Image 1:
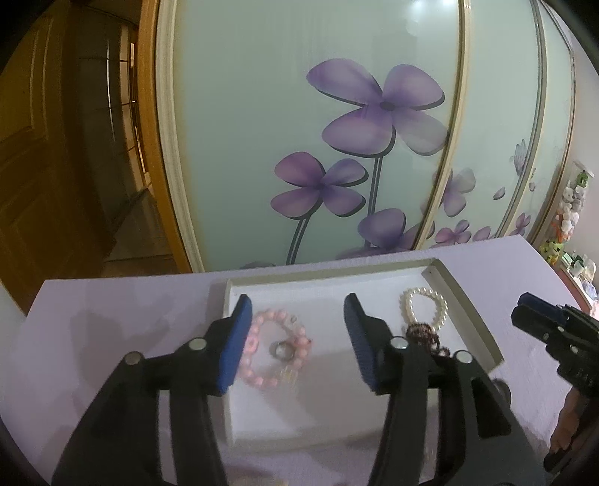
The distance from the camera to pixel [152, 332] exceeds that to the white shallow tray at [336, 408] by 4.3 cm.
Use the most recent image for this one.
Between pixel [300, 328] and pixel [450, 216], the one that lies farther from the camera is pixel [450, 216].
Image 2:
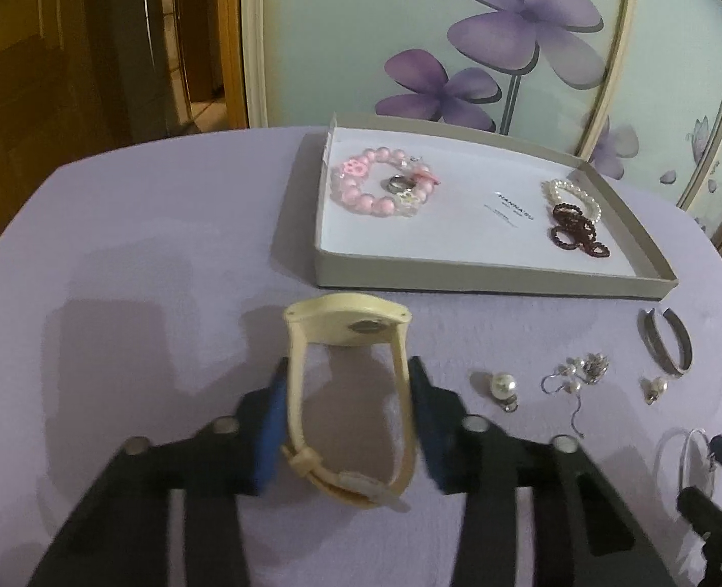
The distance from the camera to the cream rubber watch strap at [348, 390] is 12.8 cm.
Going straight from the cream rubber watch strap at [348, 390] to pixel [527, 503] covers 9.8 cm.
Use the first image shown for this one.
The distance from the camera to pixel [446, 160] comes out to 61.2 cm.
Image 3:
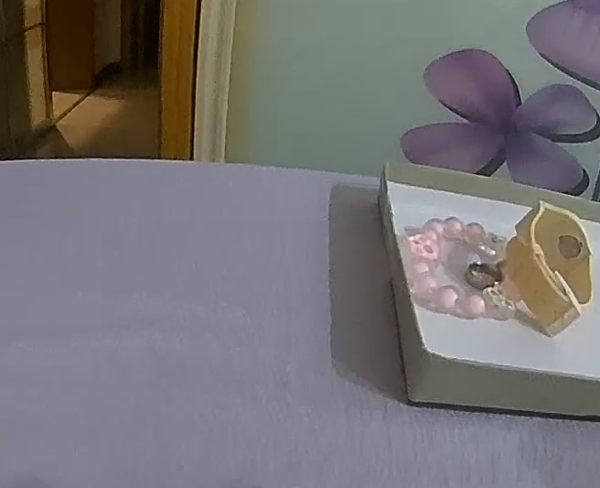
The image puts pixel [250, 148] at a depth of 74.1 cm.
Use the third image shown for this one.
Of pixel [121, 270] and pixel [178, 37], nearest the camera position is pixel [121, 270].
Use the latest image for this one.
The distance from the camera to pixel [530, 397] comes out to 20.3 cm.
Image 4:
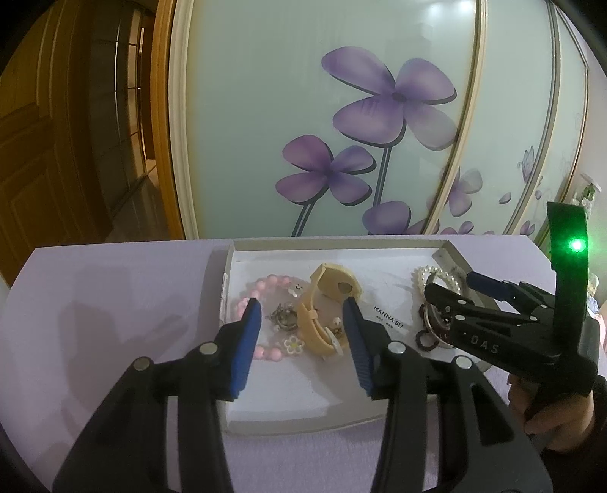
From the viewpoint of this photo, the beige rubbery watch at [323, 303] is 22.0 cm away.
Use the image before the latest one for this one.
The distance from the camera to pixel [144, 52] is 342.5 cm.
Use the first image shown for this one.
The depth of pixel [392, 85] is 45.5 cm.
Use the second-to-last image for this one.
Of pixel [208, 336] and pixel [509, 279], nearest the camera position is pixel [208, 336].
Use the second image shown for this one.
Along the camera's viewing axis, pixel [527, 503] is 9.9 cm out.
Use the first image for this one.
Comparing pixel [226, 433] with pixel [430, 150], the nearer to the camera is pixel [226, 433].
